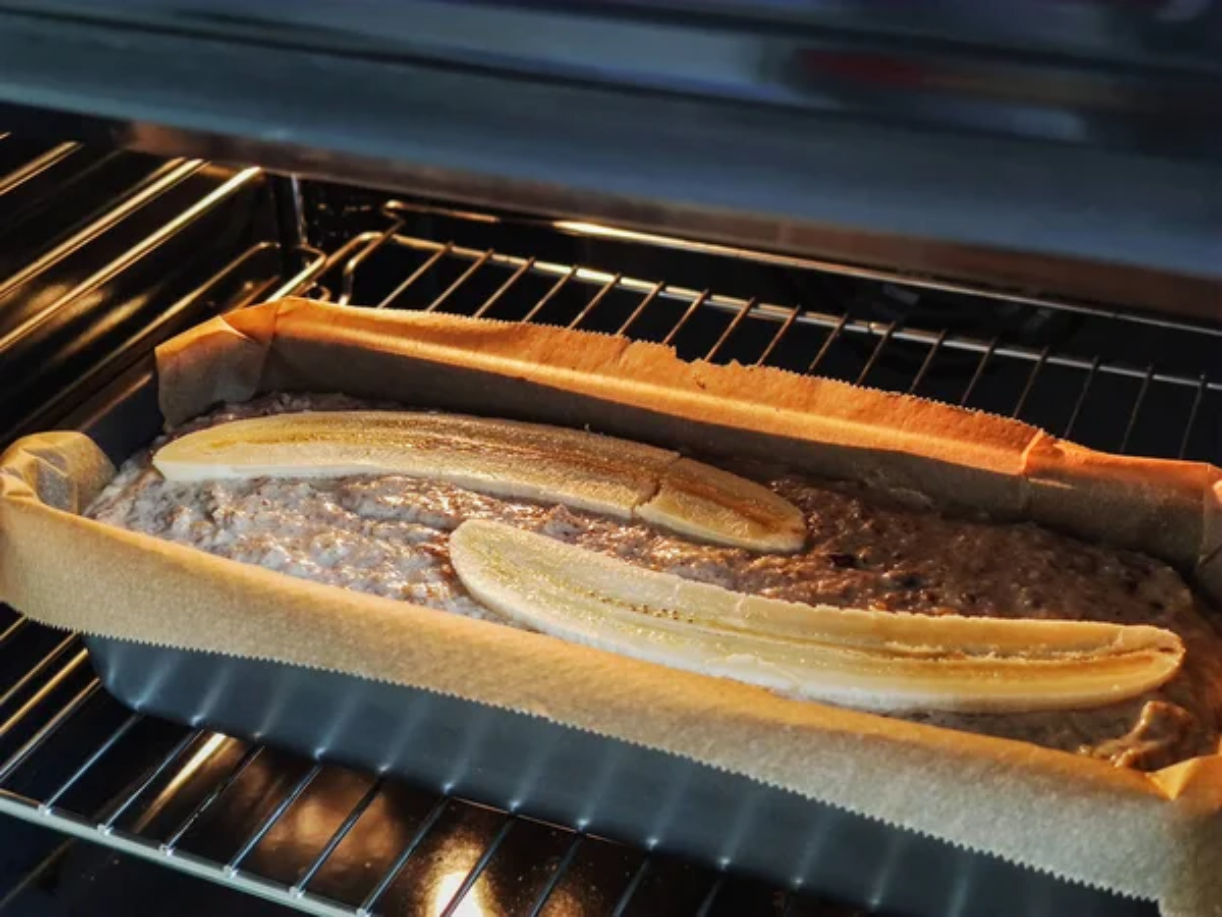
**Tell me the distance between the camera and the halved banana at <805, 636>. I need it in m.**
Roughly 0.515 metres.

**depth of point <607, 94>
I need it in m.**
Roughly 0.384 metres.

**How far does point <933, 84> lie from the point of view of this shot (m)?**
Roughly 0.369 metres.

